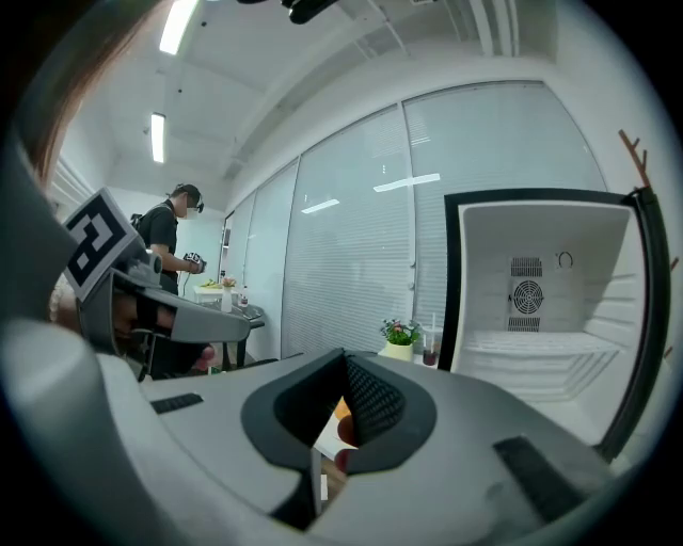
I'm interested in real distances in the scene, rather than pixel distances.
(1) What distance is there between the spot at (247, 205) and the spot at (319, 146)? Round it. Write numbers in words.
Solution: six feet
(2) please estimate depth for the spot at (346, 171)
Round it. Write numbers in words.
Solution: three feet
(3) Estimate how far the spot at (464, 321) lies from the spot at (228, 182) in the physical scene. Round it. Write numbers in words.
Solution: seventeen feet
